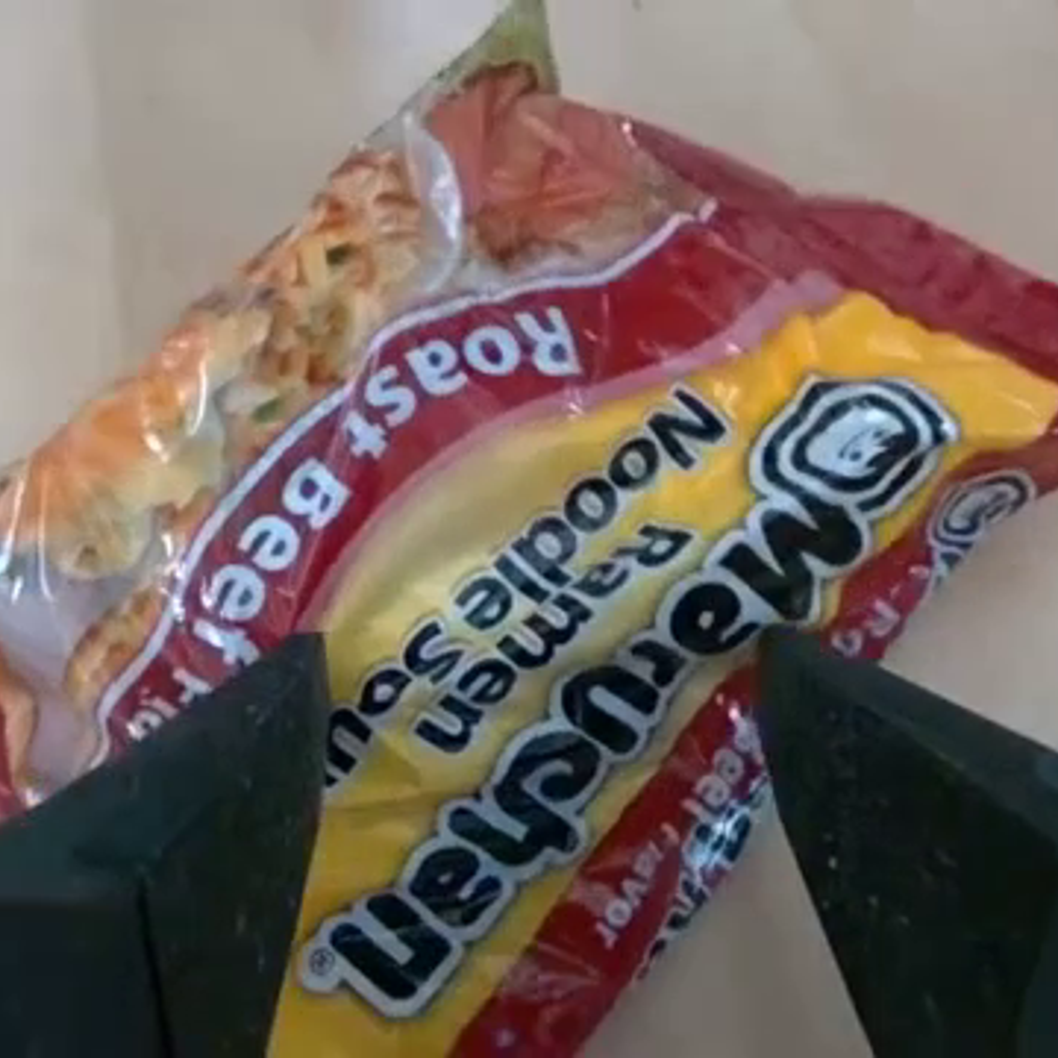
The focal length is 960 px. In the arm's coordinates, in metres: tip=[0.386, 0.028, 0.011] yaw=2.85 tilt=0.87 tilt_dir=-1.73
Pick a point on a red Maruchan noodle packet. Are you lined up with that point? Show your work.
Red Maruchan noodle packet: pixel (609, 407)
Going straight down, the gripper lands at: (534, 690)
Error right in the picture ~ 0.010 m
Error up in the picture ~ 0.028 m
Picture right, in the arm's axes = (cos(yaw), sin(yaw)) = (cos(2.85), sin(2.85)) = (-0.958, 0.287)
Picture up, in the arm's axes = (-sin(yaw), cos(yaw)) = (-0.287, -0.958)
Move = error right * picture right + error up * picture up = 0.010 * (-0.958, 0.287) + 0.028 * (-0.287, -0.958) = (-0.018, -0.024) m
Goal = tip + move = (0.386, 0.028) + (-0.018, -0.024) = (0.368, 0.004) m
Length of the move = sqrt((-0.018)**2 + (-0.024)**2) = 0.030 m
Lined up (within 0.02 m)? 0.030 >= 0.02, so no
